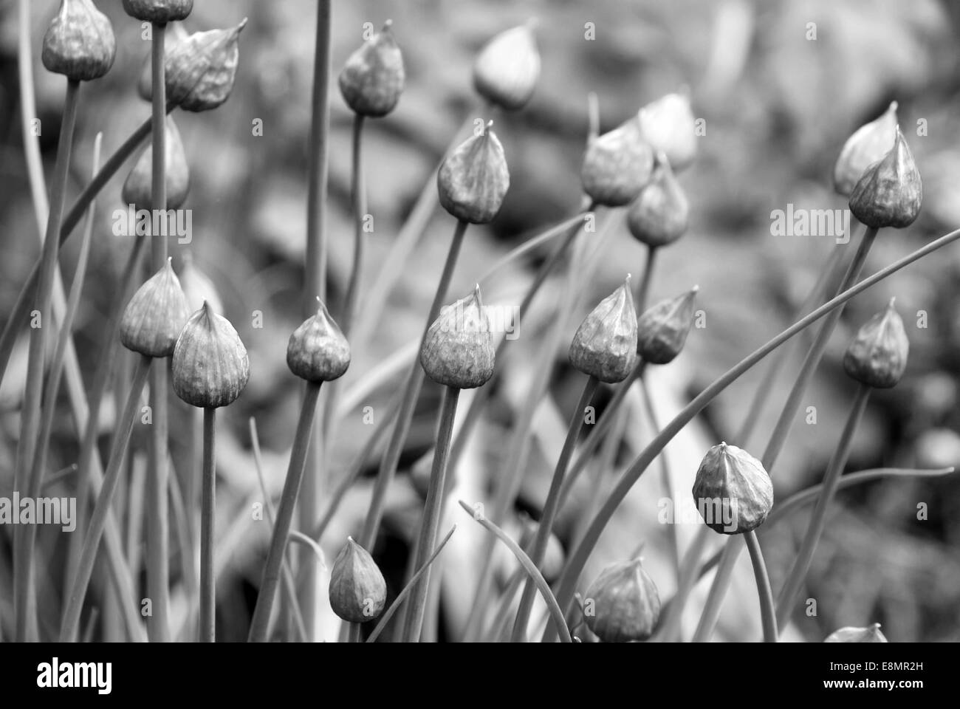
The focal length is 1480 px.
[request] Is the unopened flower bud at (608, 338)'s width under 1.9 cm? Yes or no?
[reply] Yes.
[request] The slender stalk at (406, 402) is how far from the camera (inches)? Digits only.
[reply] 9.2
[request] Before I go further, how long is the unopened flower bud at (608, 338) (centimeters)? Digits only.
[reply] 1.4
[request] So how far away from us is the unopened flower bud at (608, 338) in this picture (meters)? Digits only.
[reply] 0.196
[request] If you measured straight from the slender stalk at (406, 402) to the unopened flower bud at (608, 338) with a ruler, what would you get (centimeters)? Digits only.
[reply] 4.9
